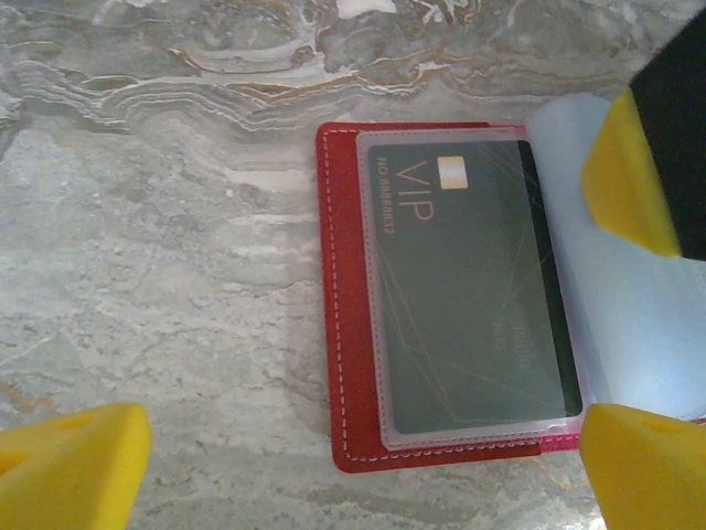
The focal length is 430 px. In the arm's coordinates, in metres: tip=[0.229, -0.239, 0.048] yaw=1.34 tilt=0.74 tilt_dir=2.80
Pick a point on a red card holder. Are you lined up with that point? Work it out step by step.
Red card holder: pixel (344, 331)
Going straight down, the gripper lands at: (353, 420)
Error right in the picture: about -0.003 m
Error up in the picture: about 0.025 m
Picture right, in the arm's axes = (cos(yaw), sin(yaw)) = (cos(1.34), sin(1.34)) = (0.229, 0.973)
Picture up, in the arm's axes = (-sin(yaw), cos(yaw)) = (-0.973, 0.229)
Move = error right * picture right + error up * picture up = -0.003 * (0.229, 0.973) + 0.025 * (-0.973, 0.229) = (-0.025, 0.003) m
New position = tip + move = (0.229, -0.239) + (-0.025, 0.003) = (0.204, -0.236) m
Distance to move = sqrt((-0.025)^2 + 0.003^2) = 0.025 m
Lined up (within 0.02 m)? 0.025 >= 0.02, so no
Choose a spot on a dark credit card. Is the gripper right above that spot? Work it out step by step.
Dark credit card: pixel (462, 298)
Going straight down, the gripper lands at: (353, 420)
Error right in the picture: about 0.031 m
Error up in the picture: about 0.034 m
Picture right, in the arm's axes = (cos(yaw), sin(yaw)) = (cos(1.34), sin(1.34)) = (0.229, 0.973)
Picture up, in the arm's axes = (-sin(yaw), cos(yaw)) = (-0.973, 0.229)
Move = error right * picture right + error up * picture up = 0.031 * (0.229, 0.973) + 0.034 * (-0.973, 0.229) = (-0.026, 0.038) m
New position = tip + move = (0.229, -0.239) + (-0.026, 0.038) = (0.203, -0.201) m
Distance to move = sqrt((-0.026)^2 + 0.038^2) = 0.046 m
Lined up (within 0.02 m)? 0.046 >= 0.02, so no
